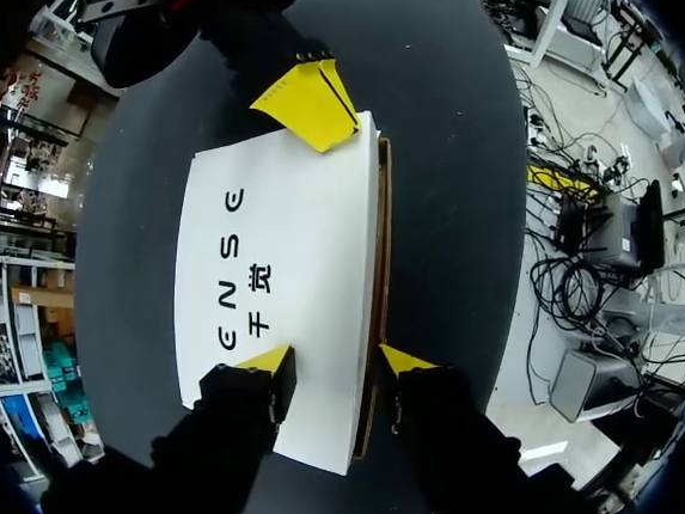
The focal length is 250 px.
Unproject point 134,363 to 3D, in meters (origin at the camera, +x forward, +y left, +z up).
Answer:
(0.217, 0.263, -0.137)

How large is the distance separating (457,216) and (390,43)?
0.572 ft

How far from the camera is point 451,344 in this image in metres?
0.147

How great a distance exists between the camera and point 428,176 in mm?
157

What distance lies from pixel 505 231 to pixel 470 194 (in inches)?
1.36

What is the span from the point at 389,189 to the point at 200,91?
25.9 centimetres

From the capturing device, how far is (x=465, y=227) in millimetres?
150

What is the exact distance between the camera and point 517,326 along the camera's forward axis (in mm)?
691

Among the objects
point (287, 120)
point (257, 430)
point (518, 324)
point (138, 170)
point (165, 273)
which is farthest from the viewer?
point (518, 324)

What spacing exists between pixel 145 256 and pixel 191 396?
0.167 m

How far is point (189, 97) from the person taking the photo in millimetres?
222

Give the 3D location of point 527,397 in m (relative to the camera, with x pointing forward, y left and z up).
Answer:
(0.651, -0.704, -0.531)

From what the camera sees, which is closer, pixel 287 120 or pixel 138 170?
pixel 287 120

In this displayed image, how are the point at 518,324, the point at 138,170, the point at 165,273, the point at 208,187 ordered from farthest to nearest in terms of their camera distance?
the point at 518,324, the point at 138,170, the point at 165,273, the point at 208,187

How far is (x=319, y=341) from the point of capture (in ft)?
0.346

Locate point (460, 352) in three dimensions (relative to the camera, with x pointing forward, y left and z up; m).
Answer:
(0.145, -0.078, -0.062)

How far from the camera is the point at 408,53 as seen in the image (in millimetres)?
164

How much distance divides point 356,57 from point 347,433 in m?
0.274

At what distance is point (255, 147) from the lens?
13.8 centimetres

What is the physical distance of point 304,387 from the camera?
108mm

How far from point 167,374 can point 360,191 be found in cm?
26.2

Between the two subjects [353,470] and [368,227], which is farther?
[353,470]

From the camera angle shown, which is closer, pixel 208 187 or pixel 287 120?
pixel 287 120
